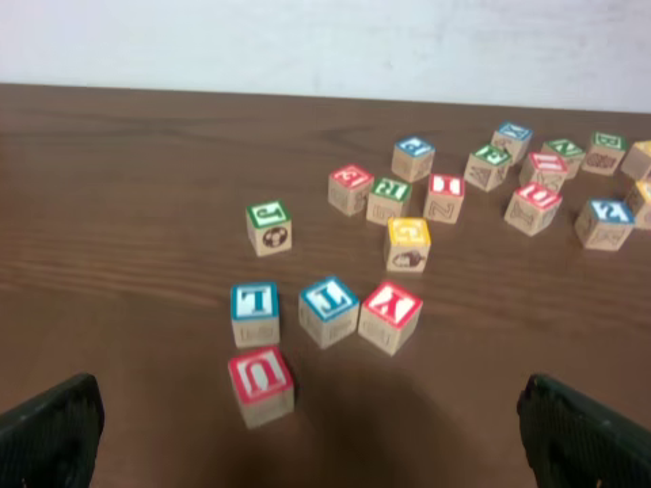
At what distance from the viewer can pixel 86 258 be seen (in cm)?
35.3

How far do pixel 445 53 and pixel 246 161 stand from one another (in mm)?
280

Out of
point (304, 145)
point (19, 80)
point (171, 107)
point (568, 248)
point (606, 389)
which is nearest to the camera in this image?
point (606, 389)

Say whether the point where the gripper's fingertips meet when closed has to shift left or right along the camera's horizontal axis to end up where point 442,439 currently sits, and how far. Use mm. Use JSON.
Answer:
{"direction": "right", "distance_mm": 73}

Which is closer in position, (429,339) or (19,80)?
(429,339)

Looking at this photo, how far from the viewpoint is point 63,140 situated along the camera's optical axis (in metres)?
0.484

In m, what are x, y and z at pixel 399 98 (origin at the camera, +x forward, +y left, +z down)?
(0.577, -0.095, -0.190)

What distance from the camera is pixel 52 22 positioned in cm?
54.0

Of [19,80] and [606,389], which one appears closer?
[606,389]

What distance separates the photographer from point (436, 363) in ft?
0.967

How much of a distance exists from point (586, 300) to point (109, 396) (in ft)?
1.130

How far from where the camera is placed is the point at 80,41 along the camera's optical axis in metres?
0.553

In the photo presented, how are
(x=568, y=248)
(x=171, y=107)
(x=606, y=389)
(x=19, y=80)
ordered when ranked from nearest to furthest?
(x=606, y=389) → (x=568, y=248) → (x=171, y=107) → (x=19, y=80)

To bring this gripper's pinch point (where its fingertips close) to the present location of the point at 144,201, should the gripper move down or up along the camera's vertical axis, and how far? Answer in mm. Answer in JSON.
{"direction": "up", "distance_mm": 74}

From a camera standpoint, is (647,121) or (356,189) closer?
(356,189)

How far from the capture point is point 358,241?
377 millimetres

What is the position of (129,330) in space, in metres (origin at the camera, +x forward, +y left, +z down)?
(0.304, 0.138, 0.061)

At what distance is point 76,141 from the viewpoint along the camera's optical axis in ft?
1.581

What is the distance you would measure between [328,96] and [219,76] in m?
0.147

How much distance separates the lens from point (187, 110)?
540mm

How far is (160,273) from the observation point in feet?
1.125

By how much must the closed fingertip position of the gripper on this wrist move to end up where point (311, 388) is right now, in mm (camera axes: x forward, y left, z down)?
(183, 4, 57)

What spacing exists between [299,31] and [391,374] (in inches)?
16.75

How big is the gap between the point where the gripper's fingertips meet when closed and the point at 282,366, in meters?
0.165

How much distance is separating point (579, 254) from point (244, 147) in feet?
1.116

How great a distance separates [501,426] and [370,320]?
0.324 ft

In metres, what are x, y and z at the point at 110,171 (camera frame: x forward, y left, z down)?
(0.442, 0.221, -0.075)
